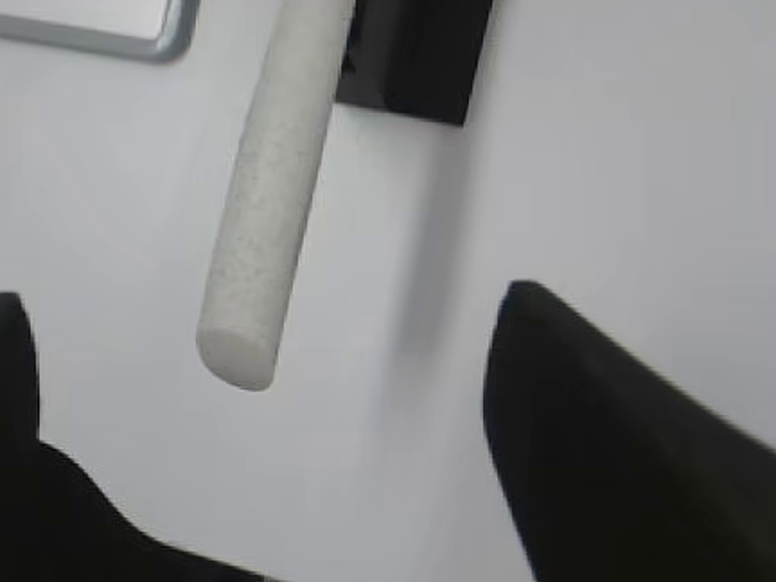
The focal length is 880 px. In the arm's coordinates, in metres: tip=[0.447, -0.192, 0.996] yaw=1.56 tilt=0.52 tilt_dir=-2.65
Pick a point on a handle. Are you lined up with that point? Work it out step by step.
Handle: pixel (282, 141)
Where the gripper would land: (406, 252)
Gap right in the image ≈ -0.014 m
Gap up in the image ≈ 0.035 m
Image right, in the arm's axes = (cos(yaw), sin(yaw)) = (cos(1.56), sin(1.56)) = (0.011, 1.000)
Image up, in the arm's axes = (-sin(yaw), cos(yaw)) = (-1.000, 0.011)
Move = gap right × image right + gap up × image up = -0.014 × (0.011, 1.000) + 0.035 × (-1.000, 0.011) = (-0.035, -0.014) m
Goal = tip + move = (0.447, -0.192) + (-0.035, -0.014) = (0.412, -0.206) m
Distance to move = √((-0.035)² + (-0.014)²) = 0.038 m
Lined up (within 0.02 m)? 0.038 ≥ 0.02, so no
